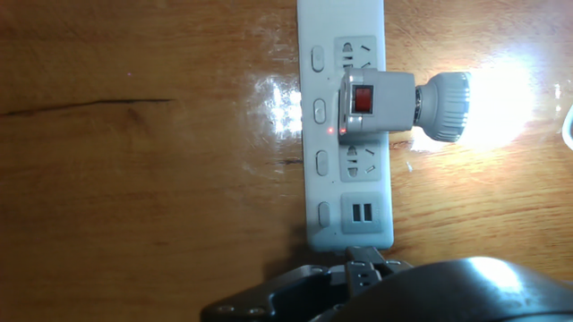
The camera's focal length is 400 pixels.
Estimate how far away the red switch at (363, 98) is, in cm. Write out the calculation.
Real size ≈ 1.7 cm
Opposite edges: (363, 87), (363, 113)
Apparent size = 113 - 87 = 26 px
Distance = focal length · real size / apparent size = 400 · 1.7 / 26 = 26.2 cm
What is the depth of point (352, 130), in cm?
27.2
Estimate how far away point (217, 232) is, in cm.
36.2
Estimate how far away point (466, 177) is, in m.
0.36
